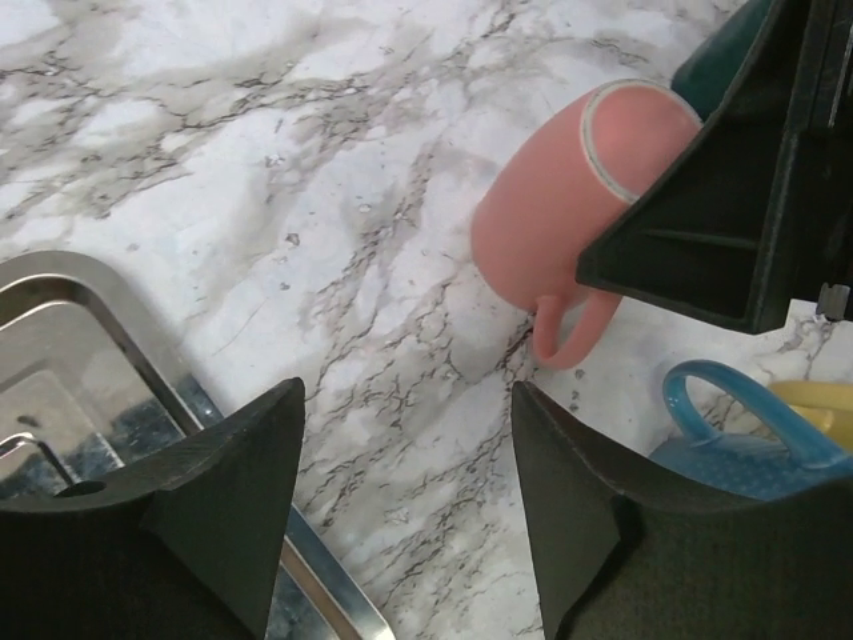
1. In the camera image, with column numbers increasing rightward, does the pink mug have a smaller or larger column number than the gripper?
Larger
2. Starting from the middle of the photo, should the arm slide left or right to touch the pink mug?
Right
